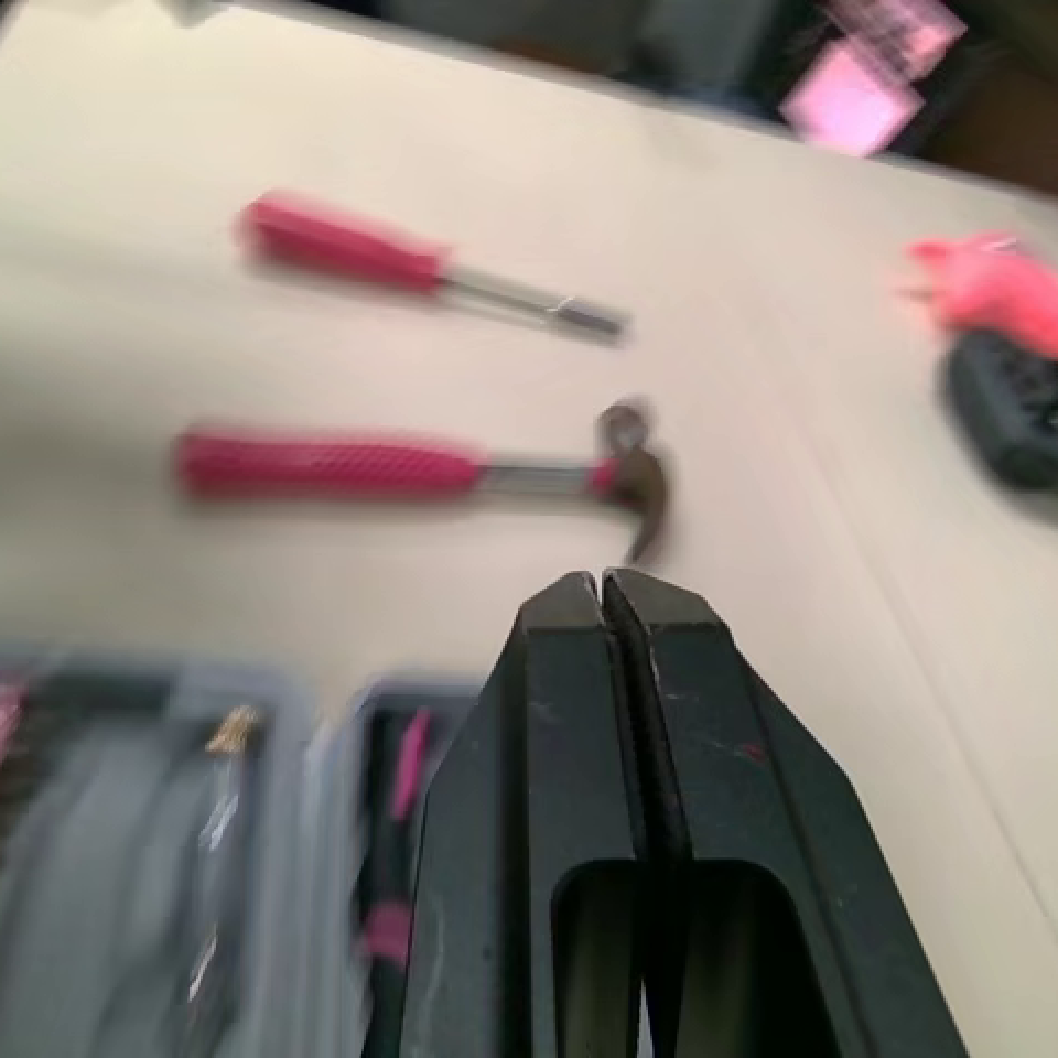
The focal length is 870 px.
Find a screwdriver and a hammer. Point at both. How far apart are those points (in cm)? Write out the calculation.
Screwdriver: at (289, 230), depth: about 35.4 cm
Hammer: at (221, 463), depth: about 27.5 cm
Gap across the image: about 10.2 cm
Depth gap = 35.4 - 27.5 = 7.9 cm
Straight-line distance = sqrt(gap across the image^2 + depth gap^2) = sqrt(10.2^2 + 7.9^2) = 12.9 cm
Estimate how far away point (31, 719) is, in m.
0.207
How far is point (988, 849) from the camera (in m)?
0.271
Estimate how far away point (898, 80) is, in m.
0.902
